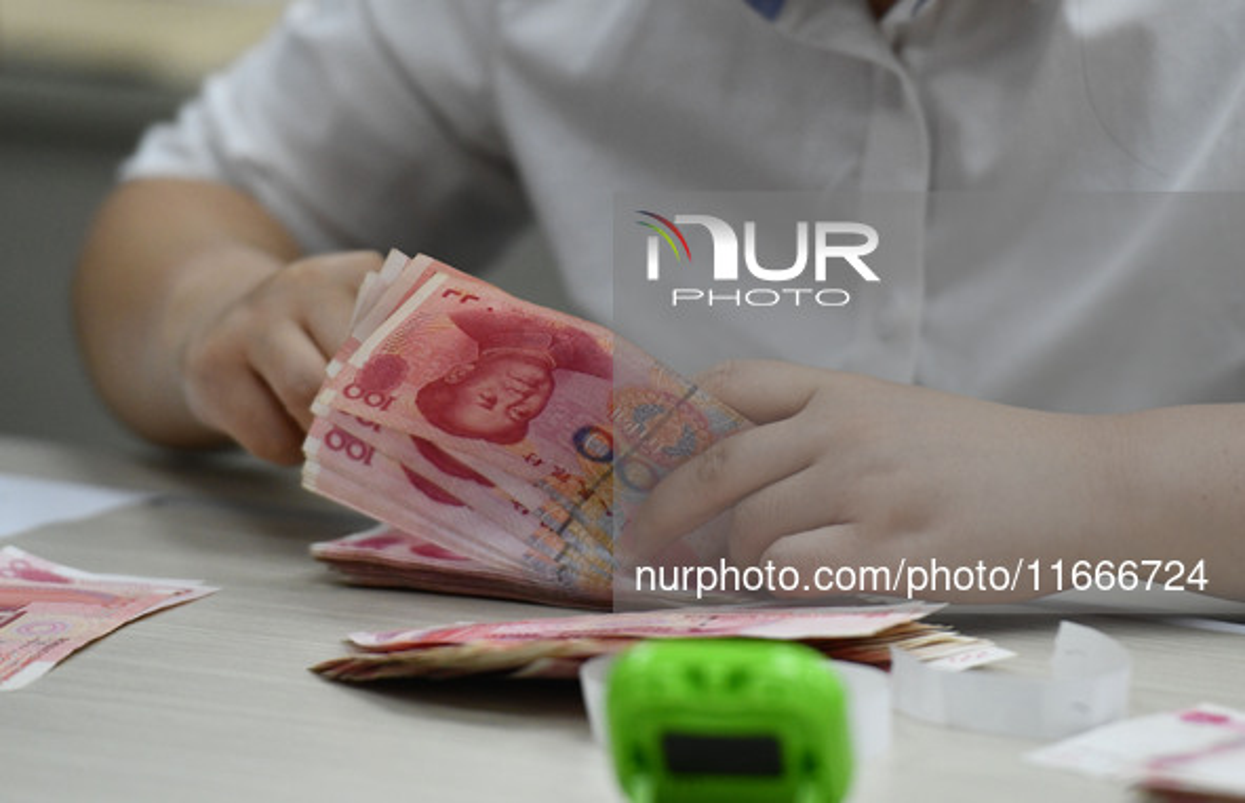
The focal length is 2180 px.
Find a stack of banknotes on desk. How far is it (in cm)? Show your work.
Position in the image: (624, 629)
Edge pixels: (314, 667), (1010, 654)
Size in pixels = √((1010 − 314)² + (667 − 654)²) = 696 px
Real size ≈ 15.1 cm
Distance from the camera = focal length × real size ÷ size in pixels = 2180 × 15.1 ÷ 696 = 47.3 cm
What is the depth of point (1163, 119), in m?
0.653
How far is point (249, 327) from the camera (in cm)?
62.9
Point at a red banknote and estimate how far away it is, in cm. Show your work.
Position in the image: (493, 437)
Edge pixels: (317, 399), (746, 424)
Size in pixels = √((746 − 317)² + (424 − 399)²) = 430 px
Real size ≈ 10.8 cm
Distance from the camera = focal length × real size ÷ size in pixels = 2180 × 10.8 ÷ 430 = 54.8 cm
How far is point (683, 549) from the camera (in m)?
0.532
